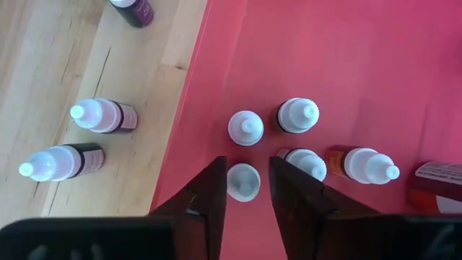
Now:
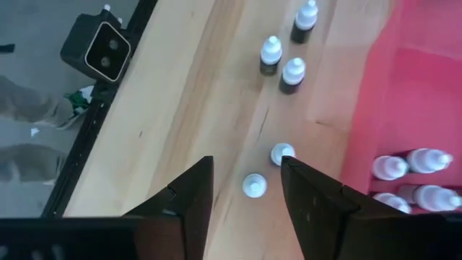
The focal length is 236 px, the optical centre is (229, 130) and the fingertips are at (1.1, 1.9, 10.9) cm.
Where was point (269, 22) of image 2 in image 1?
out of view
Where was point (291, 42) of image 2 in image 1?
out of view
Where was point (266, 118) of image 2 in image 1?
[107, 62]
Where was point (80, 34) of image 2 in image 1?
out of view
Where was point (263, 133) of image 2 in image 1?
[104, 83]
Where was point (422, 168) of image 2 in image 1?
[291, 127]
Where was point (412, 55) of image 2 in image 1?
out of view
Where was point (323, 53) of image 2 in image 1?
out of view
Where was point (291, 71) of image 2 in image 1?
out of view
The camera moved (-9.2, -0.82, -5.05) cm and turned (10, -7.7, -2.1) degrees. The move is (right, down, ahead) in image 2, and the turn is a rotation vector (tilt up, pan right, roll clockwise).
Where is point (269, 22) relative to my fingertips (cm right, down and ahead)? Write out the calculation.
Same point in image 1: out of view, so can't triangulate
Estimated depth: about 24.2 cm
Right of the camera = (x - centre x) * depth / focal length = (269 - 229) * 24.2 / 236 = 4.1 cm
Down from the camera = (y - centre y) * depth / focal length = (22 - 130) * 24.2 / 236 = -11.1 cm
Offset = (right, down, depth) - fingertips = (4.1, -11.1, 24.2) - (1.1, 1.9, 10.9) = (3.0, -13.0, 13.3) cm
Would the fingertips close on that exact spot? no
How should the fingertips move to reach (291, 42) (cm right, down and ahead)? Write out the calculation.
Same point in image 1: out of view, so can't triangulate
Estimated depth: about 23.4 cm
Right of the camera = (x - centre x) * depth / focal length = (291 - 229) * 23.4 / 236 = 6.1 cm
Down from the camera = (y - centre y) * depth / focal length = (42 - 130) * 23.4 / 236 = -8.7 cm
Offset = (right, down, depth) - fingertips = (6.1, -8.7, 23.4) - (1.1, 1.9, 10.9) = (5.0, -10.6, 12.5) cm
Would the fingertips close on that exact spot? no
